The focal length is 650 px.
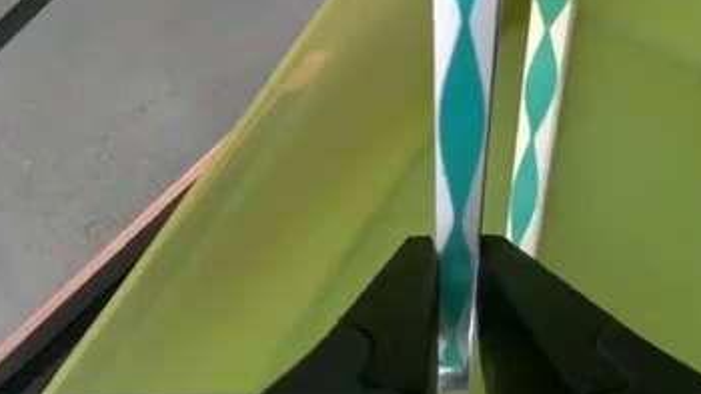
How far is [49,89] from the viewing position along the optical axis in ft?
4.674

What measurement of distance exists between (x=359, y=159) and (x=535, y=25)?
5.8 cm

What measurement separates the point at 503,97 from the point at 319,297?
7.2 centimetres

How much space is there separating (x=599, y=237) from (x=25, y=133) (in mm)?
1473

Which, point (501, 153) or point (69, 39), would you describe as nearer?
point (501, 153)

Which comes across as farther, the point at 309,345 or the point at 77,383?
the point at 309,345

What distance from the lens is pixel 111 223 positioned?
4.171ft

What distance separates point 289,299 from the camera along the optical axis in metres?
0.175

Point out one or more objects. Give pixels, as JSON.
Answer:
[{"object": "slim silver spoon handle", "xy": [463, 57]}]

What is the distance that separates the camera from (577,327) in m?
0.071

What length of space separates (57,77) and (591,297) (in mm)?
1468

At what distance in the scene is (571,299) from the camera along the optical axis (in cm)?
7.7

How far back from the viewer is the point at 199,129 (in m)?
1.249

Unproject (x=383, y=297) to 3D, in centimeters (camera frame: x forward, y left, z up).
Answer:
(7.9, -0.4, -1.2)

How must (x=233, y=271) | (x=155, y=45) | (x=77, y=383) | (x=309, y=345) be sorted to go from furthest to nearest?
(x=155, y=45) > (x=309, y=345) > (x=233, y=271) > (x=77, y=383)

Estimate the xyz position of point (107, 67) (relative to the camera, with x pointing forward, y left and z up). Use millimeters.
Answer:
(1377, 503, 273)

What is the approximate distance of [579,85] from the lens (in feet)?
0.537

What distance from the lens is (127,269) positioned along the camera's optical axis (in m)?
0.188
